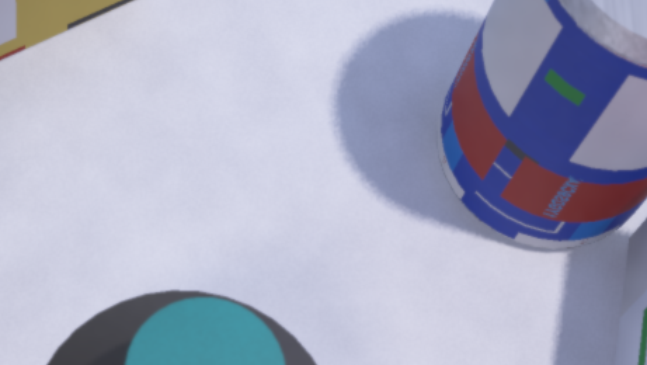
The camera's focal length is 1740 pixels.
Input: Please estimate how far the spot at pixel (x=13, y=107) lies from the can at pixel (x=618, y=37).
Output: 7.4 in
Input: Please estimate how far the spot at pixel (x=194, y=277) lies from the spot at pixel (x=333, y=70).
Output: 3.1 in
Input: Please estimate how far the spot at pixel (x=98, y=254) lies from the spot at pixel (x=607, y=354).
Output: 5.9 in
